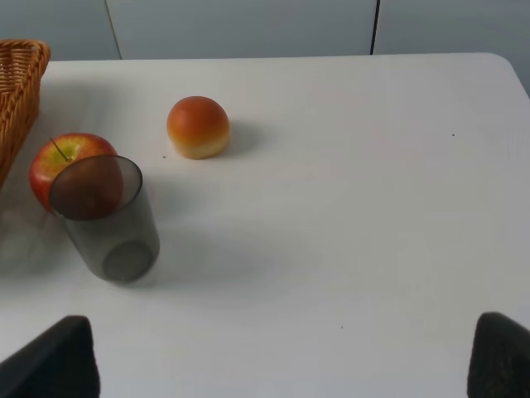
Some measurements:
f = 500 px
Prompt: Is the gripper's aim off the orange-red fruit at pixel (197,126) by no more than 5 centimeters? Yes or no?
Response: no

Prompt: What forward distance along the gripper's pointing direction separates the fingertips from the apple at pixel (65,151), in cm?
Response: 33.4 centimeters

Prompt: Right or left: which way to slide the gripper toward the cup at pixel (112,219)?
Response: left

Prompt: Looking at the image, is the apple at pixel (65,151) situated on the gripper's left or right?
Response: left

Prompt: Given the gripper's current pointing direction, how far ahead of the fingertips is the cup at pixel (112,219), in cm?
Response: 23.0 centimeters

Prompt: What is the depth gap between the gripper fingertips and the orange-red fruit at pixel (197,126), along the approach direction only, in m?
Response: 0.403 meters

